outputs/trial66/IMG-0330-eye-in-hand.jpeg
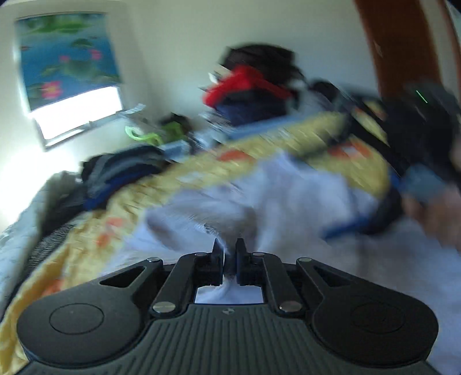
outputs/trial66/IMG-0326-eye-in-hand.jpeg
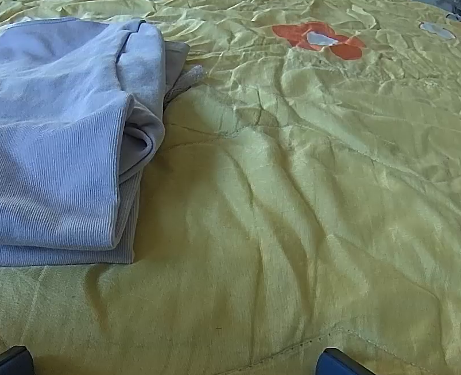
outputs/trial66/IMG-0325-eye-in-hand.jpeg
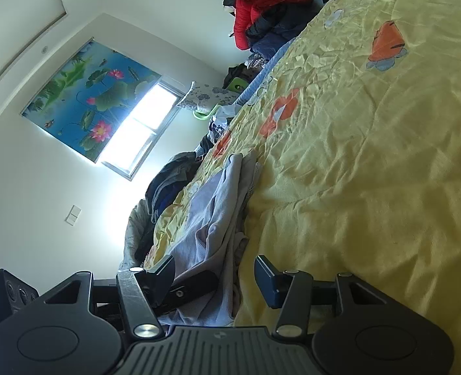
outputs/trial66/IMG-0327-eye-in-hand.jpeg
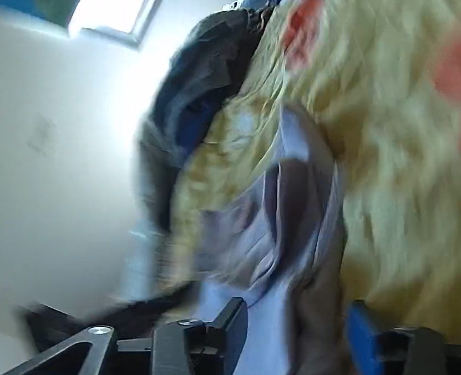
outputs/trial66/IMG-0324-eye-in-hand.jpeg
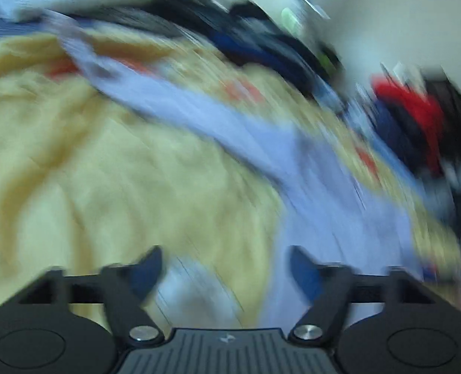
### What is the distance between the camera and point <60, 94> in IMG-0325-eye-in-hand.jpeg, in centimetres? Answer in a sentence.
Point <60, 94> in IMG-0325-eye-in-hand.jpeg sits 198.5 cm from the camera.

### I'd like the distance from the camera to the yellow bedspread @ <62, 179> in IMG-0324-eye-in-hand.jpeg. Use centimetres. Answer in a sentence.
The yellow bedspread @ <62, 179> in IMG-0324-eye-in-hand.jpeg sits 18.7 cm from the camera.

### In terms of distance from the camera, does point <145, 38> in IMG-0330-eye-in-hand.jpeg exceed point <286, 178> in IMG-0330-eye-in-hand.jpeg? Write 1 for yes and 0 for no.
1

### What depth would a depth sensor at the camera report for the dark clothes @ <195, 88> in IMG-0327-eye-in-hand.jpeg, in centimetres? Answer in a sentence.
The distance from the camera to the dark clothes @ <195, 88> in IMG-0327-eye-in-hand.jpeg comes out to 63.8 cm.

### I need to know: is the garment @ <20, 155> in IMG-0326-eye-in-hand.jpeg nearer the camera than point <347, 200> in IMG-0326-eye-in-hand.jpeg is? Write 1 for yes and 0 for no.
1

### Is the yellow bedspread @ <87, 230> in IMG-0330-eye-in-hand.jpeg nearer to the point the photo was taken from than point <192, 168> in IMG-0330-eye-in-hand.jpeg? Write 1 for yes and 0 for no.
1

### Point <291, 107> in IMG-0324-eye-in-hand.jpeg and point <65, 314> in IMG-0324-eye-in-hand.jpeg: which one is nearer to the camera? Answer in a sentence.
Comparing how far point <291, 107> in IMG-0324-eye-in-hand.jpeg and point <65, 314> in IMG-0324-eye-in-hand.jpeg are from the camera, the nearer is point <65, 314> in IMG-0324-eye-in-hand.jpeg.

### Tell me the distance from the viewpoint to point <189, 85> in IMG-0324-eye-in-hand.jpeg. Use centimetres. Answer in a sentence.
From where the picture was taken, point <189, 85> in IMG-0324-eye-in-hand.jpeg is about 41.9 cm away.

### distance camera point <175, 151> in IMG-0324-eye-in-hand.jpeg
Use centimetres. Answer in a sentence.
The depth at point <175, 151> in IMG-0324-eye-in-hand.jpeg is 28.6 cm.

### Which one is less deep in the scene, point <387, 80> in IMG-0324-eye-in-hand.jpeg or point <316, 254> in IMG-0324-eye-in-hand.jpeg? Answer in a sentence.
Measured from the camera, the closer of point <387, 80> in IMG-0324-eye-in-hand.jpeg and point <316, 254> in IMG-0324-eye-in-hand.jpeg is point <316, 254> in IMG-0324-eye-in-hand.jpeg.

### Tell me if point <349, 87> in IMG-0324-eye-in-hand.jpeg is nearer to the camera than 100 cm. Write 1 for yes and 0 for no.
0

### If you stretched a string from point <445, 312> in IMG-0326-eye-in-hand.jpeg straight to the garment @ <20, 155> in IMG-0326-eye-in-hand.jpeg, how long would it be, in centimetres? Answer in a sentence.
A string stretched from point <445, 312> in IMG-0326-eye-in-hand.jpeg to the garment @ <20, 155> in IMG-0326-eye-in-hand.jpeg would measure 19.5 cm.

